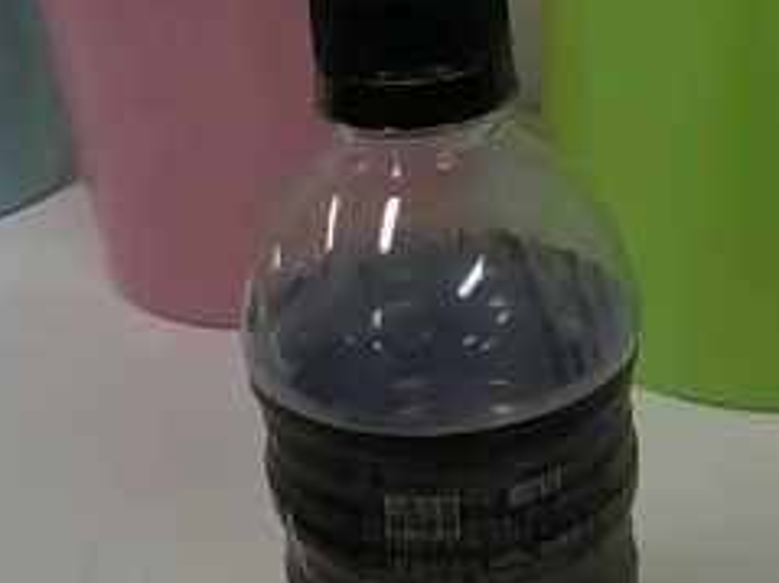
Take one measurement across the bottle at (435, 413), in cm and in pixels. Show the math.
Actual size ≈ 6.1 cm
Edges: (265, 413), (630, 413)
Size in pixels = 630 - 265 = 365 px
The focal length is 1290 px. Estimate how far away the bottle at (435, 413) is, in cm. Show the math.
Depth = focal length * actual size / size in pixels = 1290 * 6.1 / 365 = 21.6 cm
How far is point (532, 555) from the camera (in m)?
0.215
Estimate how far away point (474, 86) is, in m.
0.189
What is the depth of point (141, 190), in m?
0.451
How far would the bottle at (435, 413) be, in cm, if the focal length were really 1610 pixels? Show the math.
Depth = focal length * actual size / size in pixels = 1610 * 6.1 / 365 = 26.9 cm
